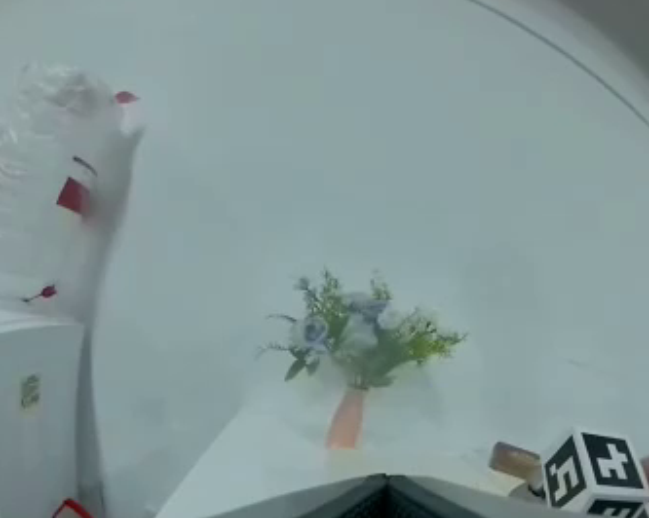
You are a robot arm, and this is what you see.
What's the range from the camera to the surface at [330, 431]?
49.5 centimeters from the camera.
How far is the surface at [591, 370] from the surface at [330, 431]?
My estimate is 81.7 centimeters.
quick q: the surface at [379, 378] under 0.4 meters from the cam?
No
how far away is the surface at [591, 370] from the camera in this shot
I'd say 62.2 centimeters.
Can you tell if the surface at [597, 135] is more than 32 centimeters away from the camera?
Yes
